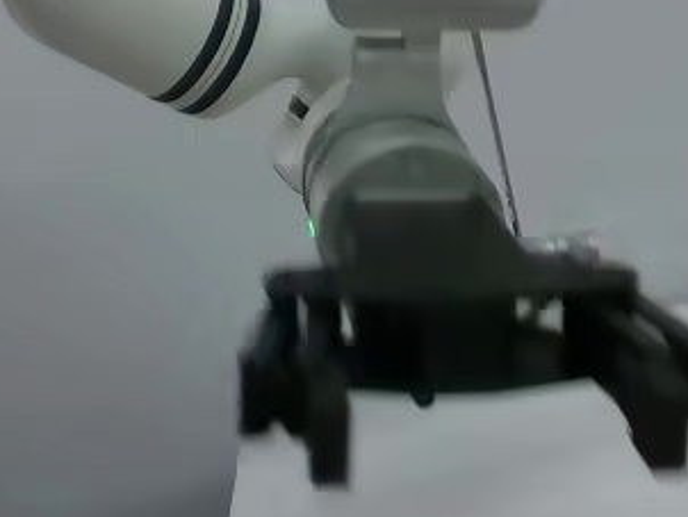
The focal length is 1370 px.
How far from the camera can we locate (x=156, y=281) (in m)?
0.876

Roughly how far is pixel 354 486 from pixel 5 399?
0.296 meters

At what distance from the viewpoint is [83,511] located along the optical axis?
0.910m

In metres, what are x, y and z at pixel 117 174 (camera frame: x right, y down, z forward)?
(-0.140, -0.053, 0.863)

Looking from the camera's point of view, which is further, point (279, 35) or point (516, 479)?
point (516, 479)

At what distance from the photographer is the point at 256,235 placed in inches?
34.19

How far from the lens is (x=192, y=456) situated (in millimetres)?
900

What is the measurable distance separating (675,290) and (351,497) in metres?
0.290

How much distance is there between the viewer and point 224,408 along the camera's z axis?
893 millimetres

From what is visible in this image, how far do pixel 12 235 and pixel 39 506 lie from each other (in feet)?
0.580

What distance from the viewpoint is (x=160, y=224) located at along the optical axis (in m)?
0.869

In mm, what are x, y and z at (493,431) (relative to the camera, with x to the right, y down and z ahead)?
(78, 90, 725)

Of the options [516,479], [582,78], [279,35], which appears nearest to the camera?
[279,35]

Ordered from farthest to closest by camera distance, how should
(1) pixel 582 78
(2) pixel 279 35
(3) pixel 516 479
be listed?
(1) pixel 582 78 → (3) pixel 516 479 → (2) pixel 279 35

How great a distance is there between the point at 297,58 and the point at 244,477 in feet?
0.891

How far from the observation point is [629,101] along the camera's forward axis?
33.12 inches

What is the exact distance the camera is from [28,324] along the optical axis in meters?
0.885

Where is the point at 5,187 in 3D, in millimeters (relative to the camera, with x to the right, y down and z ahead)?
(-209, -44, 867)

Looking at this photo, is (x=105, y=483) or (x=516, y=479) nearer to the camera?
(x=516, y=479)

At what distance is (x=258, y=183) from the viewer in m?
0.862

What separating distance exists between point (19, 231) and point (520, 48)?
33.1cm

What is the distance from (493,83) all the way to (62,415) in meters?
0.344

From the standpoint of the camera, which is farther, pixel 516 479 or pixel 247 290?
pixel 247 290
